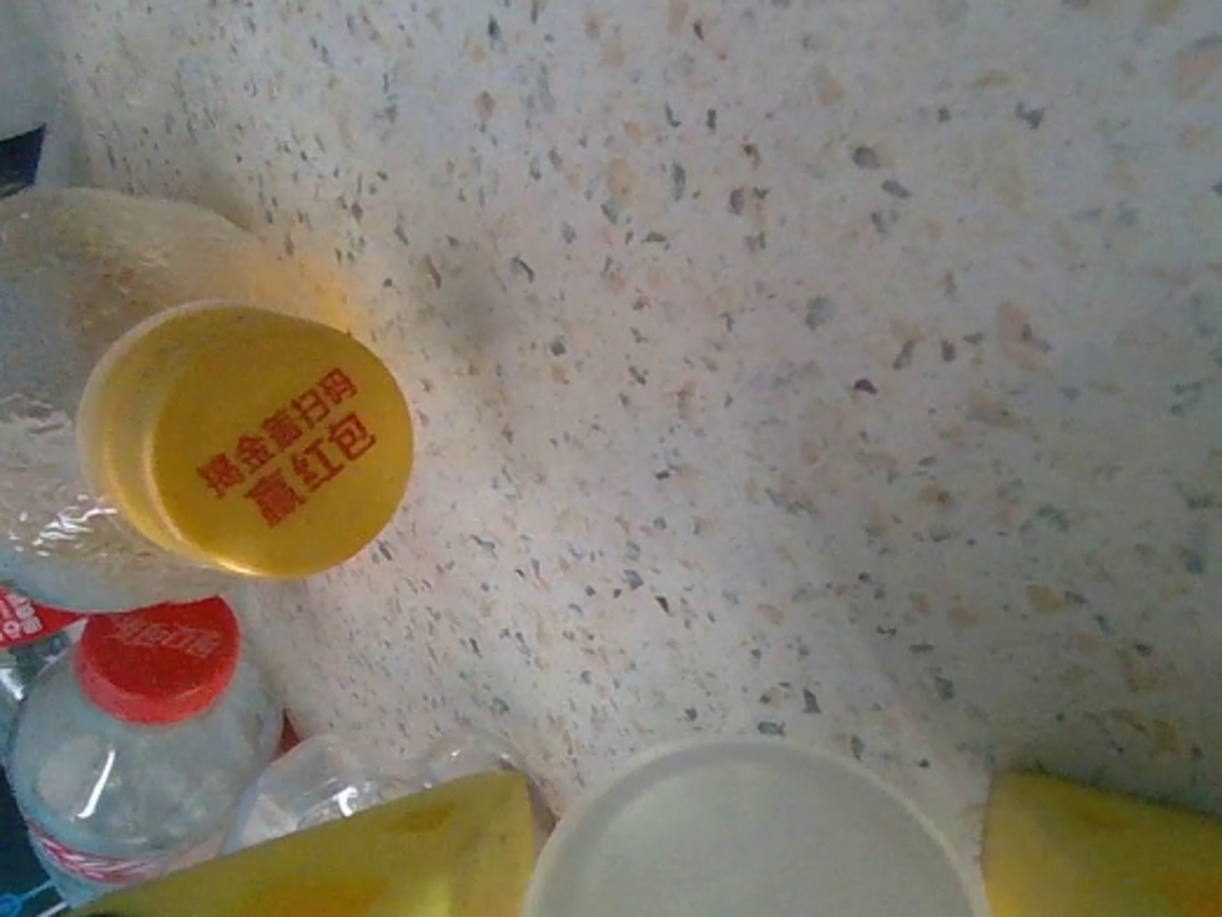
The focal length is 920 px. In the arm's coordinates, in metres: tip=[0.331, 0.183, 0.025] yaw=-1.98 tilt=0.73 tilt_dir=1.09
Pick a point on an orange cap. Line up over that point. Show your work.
Orange cap: at (249, 439)
Spot straight below the gripper: (849, 740)
Error right in the image ≈ -0.051 m
Error up in the image ≈ 0.035 m
Image right, in the arm's axes = (cos(yaw), sin(yaw)) = (cos(-1.98), sin(-1.98)) = (-0.398, -0.917)
Image up, in the arm's axes = (-sin(yaw), cos(yaw)) = (0.917, -0.398)
Move = error right × image right + error up × image up = -0.051 × (-0.398, -0.917) + 0.035 × (0.917, -0.398) = (0.052, 0.033) m
Target = tip + move = (0.331, 0.183) + (0.052, 0.033) = (0.383, 0.216) m
Distance to move = √(0.052² + 0.033²) = 0.062 m
Already lined up (within 0.02 m)? 0.062 ≥ 0.02, so no
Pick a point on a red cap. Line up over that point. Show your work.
Red cap: at (160, 660)
Spot straight below the gripper: (849, 740)
Error right in the image ≈ -0.153 m
Error up in the image ≈ -0.041 m (measured in the arm's xy plane; from this camera angle, the point appears above the landing spot)
Image right, in the arm's axes = (cos(yaw), sin(yaw)) = (cos(-1.98), sin(-1.98)) = (-0.398, -0.917)
Image up, in the arm's axes = (-sin(yaw), cos(yaw)) = (0.917, -0.398)
Move = error right × image right + error up × image up = -0.153 × (-0.398, -0.917) + (-0.041) × (0.917, -0.398) = (0.023, 0.157) m
Target = tip + move = (0.331, 0.183) + (0.023, 0.157) = (0.354, 0.340) m
Distance to move = √(0.023² + 0.157²) = 0.159 m
Already lined up (within 0.02 m)? 0.159 ≥ 0.02, so no
